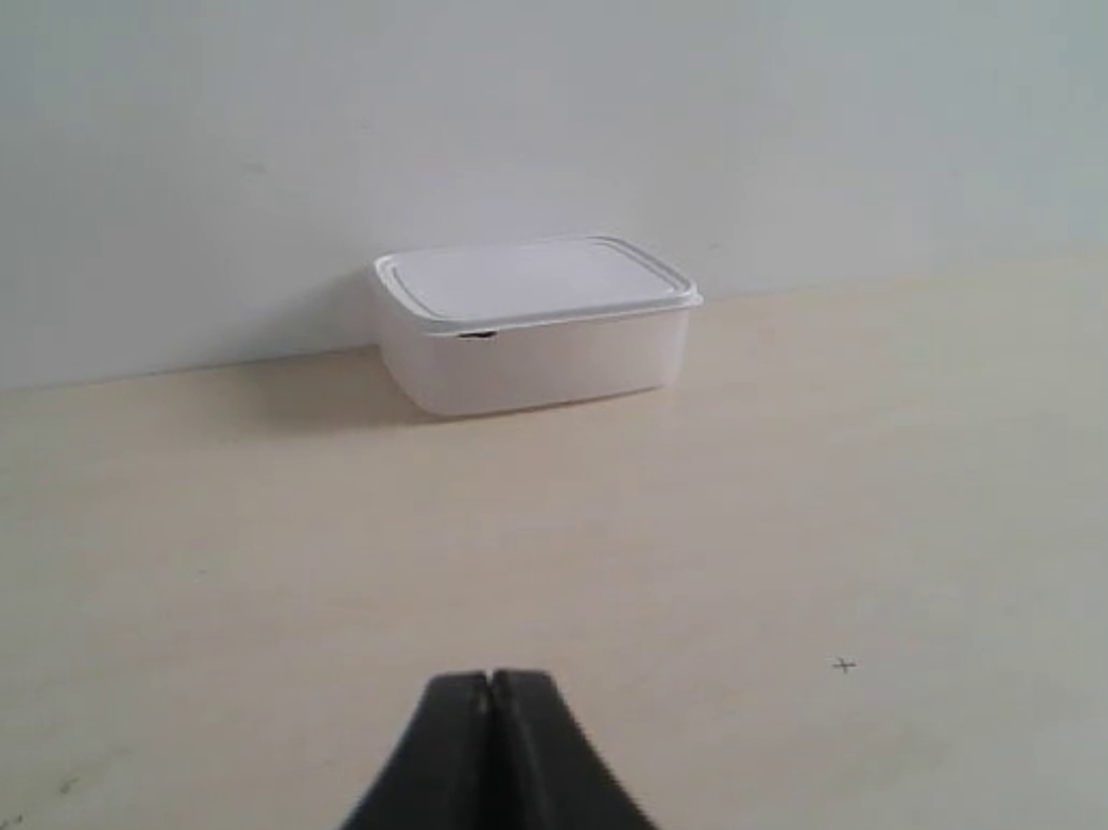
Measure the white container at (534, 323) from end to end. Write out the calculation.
Real span ≈ 18.7 cm
Opposite edges: (380, 338), (688, 312)
Span in pixels = √((688 - 380)² + (338 - 312)²) = 309 px
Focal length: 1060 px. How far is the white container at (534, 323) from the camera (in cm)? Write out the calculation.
Distance = focal length × real span / span in pixels = 1060 × 18.7 / 309 = 64.1 cm
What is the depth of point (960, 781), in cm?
37.5
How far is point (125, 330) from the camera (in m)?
0.64
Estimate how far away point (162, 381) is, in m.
0.66
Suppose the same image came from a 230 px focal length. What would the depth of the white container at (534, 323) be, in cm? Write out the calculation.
Distance = focal length × real span / span in pixels = 230 × 18.7 / 309 = 13.9 cm
